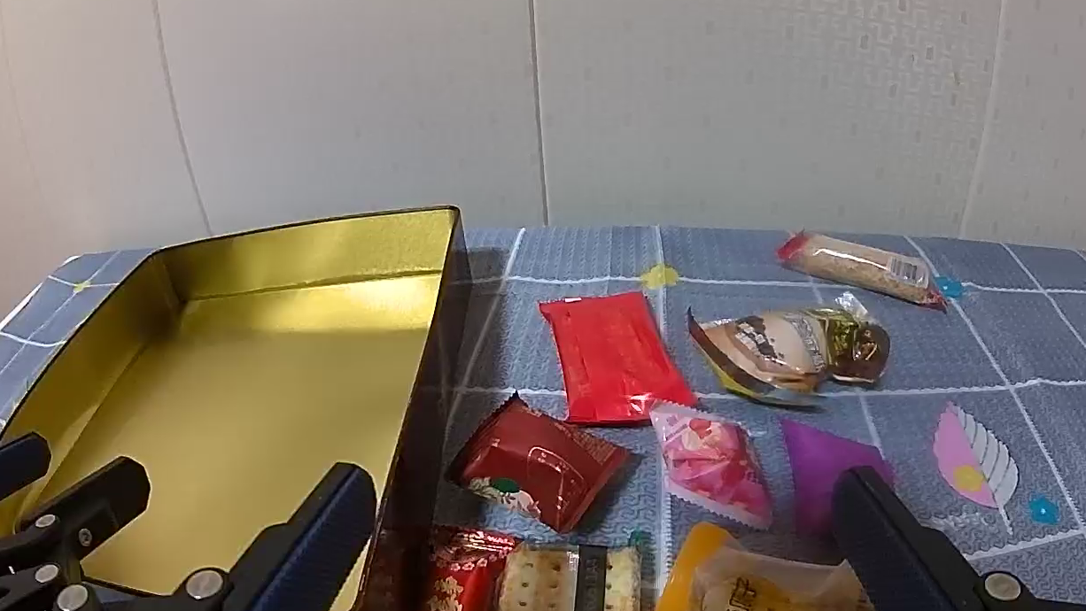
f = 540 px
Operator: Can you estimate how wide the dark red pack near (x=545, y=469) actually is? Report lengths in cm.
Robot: 3.9 cm
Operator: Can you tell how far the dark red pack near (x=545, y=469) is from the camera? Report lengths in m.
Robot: 0.198 m
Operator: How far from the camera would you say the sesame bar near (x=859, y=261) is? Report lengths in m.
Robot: 0.327 m
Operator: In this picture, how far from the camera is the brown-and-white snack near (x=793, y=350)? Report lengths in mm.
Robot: 240 mm
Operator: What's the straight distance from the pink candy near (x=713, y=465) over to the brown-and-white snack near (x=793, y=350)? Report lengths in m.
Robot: 0.074 m
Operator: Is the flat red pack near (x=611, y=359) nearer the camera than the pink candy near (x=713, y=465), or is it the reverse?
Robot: The pink candy
